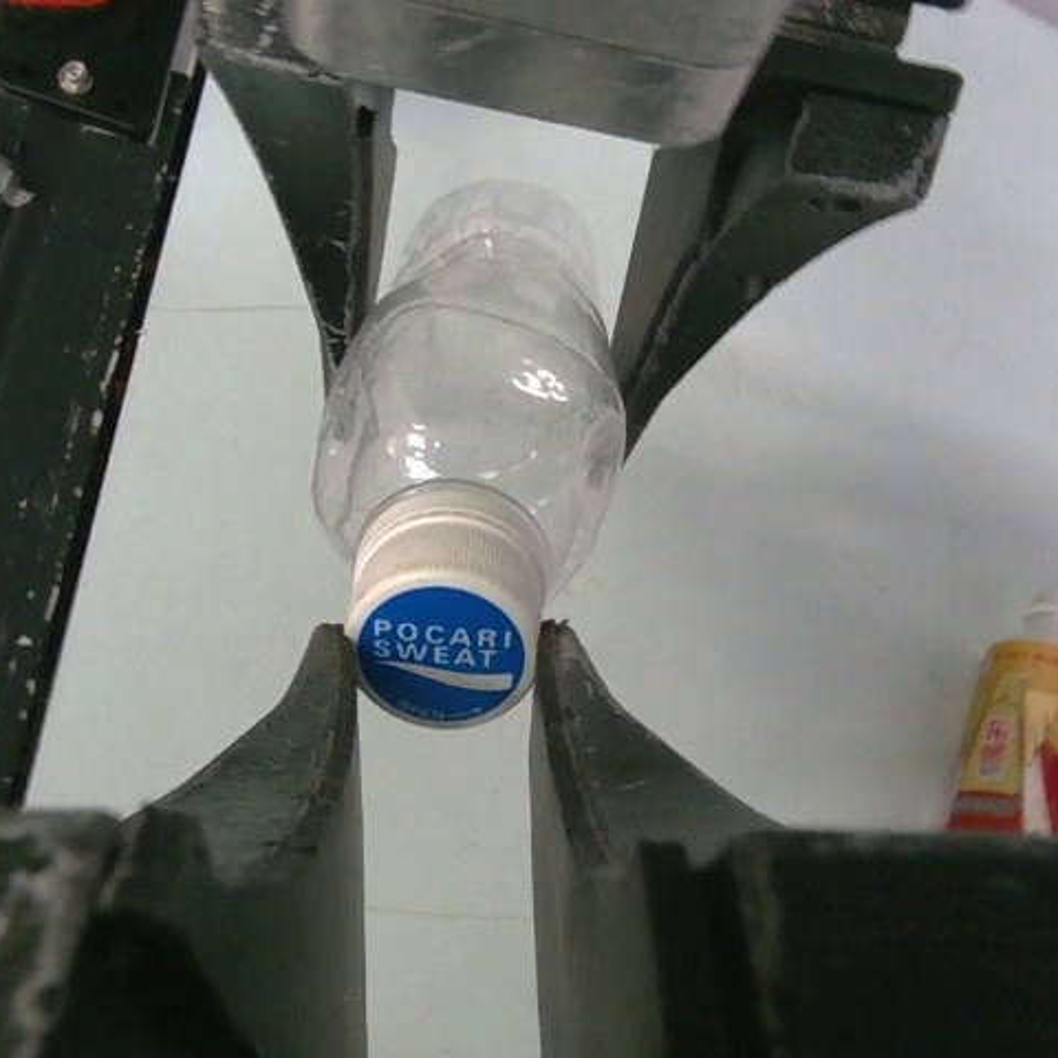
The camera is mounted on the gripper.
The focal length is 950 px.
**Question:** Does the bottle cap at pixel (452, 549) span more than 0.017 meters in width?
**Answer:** yes

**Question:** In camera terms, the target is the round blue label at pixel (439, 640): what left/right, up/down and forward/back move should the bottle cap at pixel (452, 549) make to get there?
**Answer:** left: 0.002 meters / down: 0.013 meters / back: 0.004 meters

